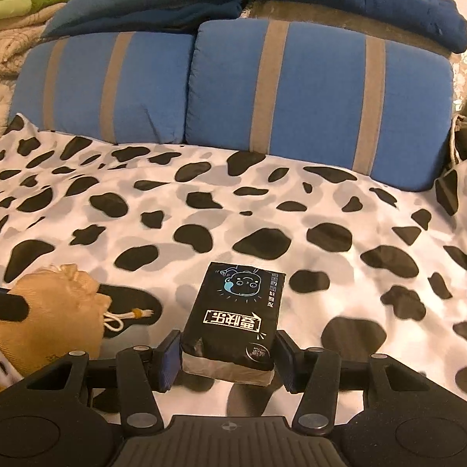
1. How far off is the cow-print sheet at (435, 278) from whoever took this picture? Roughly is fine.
It's about 35 cm away.
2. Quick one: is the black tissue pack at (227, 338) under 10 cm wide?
yep
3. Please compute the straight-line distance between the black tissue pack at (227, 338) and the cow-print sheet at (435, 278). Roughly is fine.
About 38 cm.
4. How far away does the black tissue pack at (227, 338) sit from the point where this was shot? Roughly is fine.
About 13 cm from the camera.
